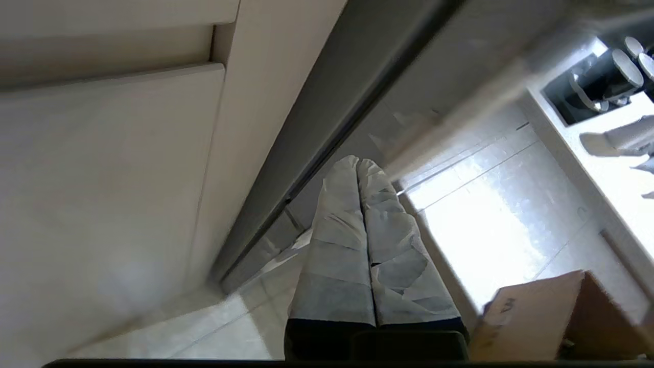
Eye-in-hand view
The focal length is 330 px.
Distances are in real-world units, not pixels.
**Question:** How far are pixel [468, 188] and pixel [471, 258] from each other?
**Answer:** 38 centimetres

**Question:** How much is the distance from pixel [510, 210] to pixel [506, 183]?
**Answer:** 16 centimetres

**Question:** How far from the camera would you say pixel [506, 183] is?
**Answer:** 188 centimetres

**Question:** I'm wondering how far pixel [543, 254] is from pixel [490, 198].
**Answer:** 40 centimetres

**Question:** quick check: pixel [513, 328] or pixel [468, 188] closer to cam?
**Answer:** Pixel [513, 328]

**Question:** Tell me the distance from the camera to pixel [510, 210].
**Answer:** 181 centimetres

